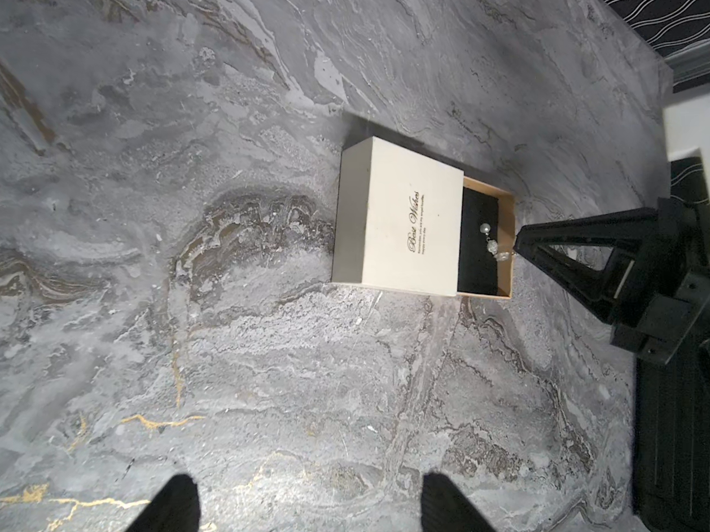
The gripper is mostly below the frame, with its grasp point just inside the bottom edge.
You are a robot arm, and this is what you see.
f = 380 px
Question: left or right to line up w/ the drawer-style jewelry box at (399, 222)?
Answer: Right

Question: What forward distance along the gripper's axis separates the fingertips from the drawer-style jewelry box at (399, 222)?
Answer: 18.8 cm

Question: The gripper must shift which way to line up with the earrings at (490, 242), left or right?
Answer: Right

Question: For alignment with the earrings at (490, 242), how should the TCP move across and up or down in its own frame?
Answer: Right by 15.8 cm; down by 3.1 cm

